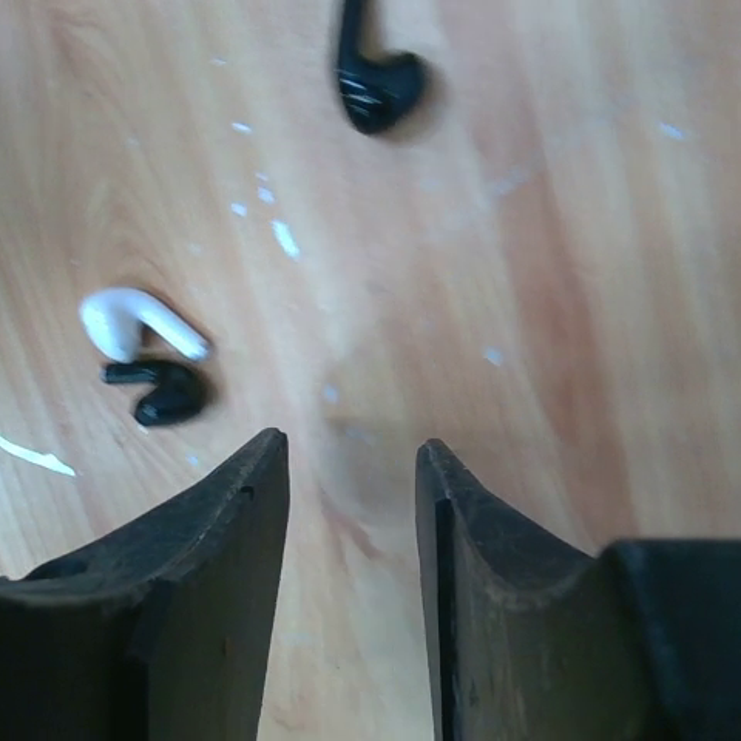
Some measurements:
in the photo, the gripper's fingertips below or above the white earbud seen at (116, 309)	below
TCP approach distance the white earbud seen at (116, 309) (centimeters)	3.2
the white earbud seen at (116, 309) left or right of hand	left
